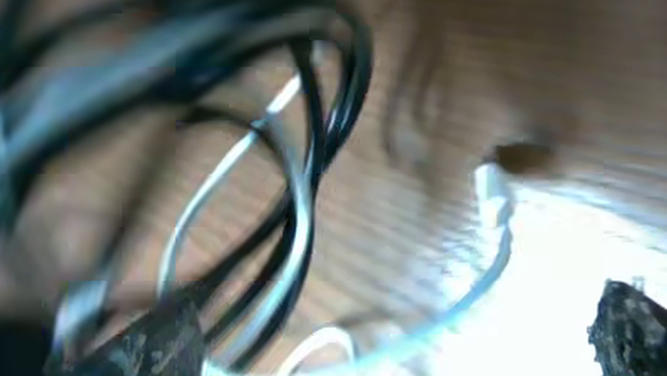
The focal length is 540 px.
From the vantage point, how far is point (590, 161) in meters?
0.130

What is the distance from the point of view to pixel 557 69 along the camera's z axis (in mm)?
132

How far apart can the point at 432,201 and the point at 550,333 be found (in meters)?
0.049

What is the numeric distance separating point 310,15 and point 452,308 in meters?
0.105

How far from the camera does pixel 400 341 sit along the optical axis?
6.98 inches

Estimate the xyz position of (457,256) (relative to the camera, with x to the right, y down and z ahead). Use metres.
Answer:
(0.037, 0.020, 0.159)

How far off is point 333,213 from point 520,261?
0.067 metres

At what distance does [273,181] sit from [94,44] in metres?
0.131

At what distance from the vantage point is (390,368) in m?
0.182

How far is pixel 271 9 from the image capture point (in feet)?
0.627

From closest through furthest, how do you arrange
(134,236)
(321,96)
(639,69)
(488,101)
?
(639,69)
(488,101)
(321,96)
(134,236)

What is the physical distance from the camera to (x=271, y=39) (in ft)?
0.634

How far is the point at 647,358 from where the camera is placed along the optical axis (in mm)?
74

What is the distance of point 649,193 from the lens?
123 millimetres

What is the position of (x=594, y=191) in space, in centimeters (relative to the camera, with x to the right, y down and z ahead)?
(6.5, 0.1, 13.1)

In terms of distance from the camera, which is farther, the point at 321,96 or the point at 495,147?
the point at 321,96

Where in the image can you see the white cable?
[418, 340]

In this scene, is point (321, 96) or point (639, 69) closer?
point (639, 69)
